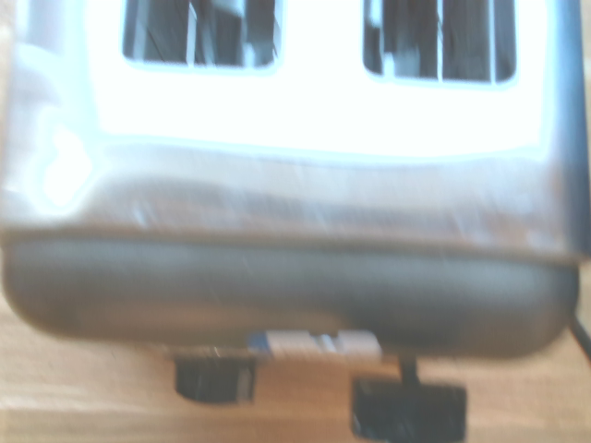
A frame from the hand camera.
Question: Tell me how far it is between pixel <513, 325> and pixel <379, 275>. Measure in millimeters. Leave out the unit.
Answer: 35

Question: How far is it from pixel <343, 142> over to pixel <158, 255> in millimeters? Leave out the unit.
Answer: 50

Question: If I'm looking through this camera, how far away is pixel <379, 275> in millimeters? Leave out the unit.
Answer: 129

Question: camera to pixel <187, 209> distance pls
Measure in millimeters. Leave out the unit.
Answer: 127

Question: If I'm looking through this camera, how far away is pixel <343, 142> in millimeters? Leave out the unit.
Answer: 129

